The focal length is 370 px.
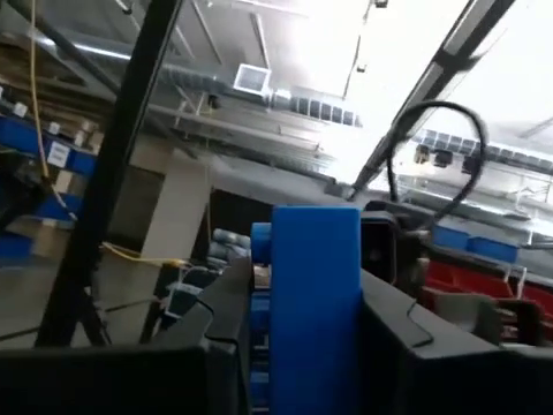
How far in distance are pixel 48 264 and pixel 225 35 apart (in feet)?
10.307

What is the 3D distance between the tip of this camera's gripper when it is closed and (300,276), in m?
0.028

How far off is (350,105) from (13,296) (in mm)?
3478

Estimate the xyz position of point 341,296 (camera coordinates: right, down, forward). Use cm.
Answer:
(1.4, 1.9, 8.1)

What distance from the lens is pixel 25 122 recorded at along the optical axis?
2.816 meters

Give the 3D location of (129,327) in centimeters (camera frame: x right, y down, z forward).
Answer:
(-127.8, 104.5, 316.3)

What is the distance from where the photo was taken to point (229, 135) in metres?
4.685

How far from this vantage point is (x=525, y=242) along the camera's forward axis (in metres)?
4.378

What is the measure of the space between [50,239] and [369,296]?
469.7 cm

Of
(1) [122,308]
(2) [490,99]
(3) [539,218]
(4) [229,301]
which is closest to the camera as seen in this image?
(4) [229,301]

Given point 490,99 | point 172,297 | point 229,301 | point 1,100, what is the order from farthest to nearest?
1. point 490,99
2. point 1,100
3. point 172,297
4. point 229,301

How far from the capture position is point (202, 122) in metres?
4.621

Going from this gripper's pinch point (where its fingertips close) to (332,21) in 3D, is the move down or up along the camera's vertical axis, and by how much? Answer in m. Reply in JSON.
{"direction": "up", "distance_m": 1.441}

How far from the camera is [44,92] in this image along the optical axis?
414.8 centimetres

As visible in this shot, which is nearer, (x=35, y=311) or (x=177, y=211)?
(x=35, y=311)

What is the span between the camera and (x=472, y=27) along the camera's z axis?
5.165ft

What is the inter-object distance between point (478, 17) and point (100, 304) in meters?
1.727

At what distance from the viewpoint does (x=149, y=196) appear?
4864mm

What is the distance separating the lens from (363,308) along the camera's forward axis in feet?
0.257

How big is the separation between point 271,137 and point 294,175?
0.660 metres

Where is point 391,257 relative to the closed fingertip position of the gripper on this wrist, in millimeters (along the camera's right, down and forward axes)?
(68, 14, 135)

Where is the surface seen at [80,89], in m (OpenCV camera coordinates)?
(-2.278, -1.367, 4.197)

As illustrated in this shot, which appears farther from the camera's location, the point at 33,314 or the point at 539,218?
the point at 539,218

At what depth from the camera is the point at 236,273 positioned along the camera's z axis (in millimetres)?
91

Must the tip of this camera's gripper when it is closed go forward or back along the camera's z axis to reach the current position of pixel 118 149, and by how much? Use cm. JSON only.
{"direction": "forward", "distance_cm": 38.9}

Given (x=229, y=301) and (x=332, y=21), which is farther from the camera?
(x=332, y=21)

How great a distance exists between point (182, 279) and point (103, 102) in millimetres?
2828
